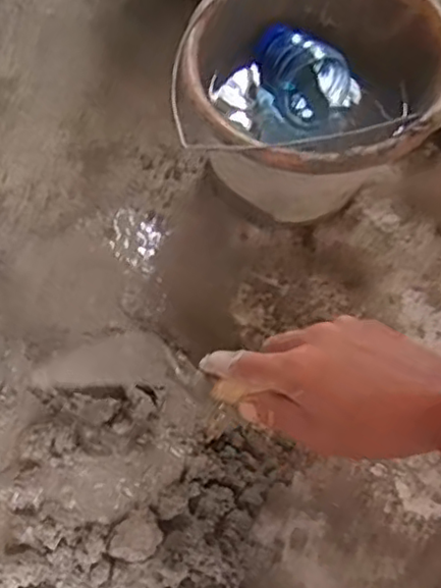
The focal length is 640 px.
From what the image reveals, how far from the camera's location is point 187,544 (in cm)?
49.5

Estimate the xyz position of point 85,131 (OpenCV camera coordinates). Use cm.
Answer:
(-15.4, -17.6, 72.8)

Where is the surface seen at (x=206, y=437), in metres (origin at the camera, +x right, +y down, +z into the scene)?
(-0.014, 0.129, 0.554)

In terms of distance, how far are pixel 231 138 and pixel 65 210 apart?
0.22 meters

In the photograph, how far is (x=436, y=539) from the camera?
22.16 inches

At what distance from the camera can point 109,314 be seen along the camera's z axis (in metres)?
0.61

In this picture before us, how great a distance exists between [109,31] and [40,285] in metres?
0.35

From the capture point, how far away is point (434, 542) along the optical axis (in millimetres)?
562

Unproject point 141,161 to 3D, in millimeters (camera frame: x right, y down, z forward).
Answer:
(-91, -141, 721)

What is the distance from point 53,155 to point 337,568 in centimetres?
51.0

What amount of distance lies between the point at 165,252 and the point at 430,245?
278 millimetres

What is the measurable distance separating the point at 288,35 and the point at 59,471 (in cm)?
44.1

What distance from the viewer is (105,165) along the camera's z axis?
0.71 metres

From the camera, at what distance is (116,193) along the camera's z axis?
69.6cm

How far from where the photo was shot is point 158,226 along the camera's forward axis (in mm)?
681

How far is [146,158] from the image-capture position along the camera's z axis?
2.377 ft

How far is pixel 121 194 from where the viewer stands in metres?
0.70

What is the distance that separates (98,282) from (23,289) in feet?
0.24
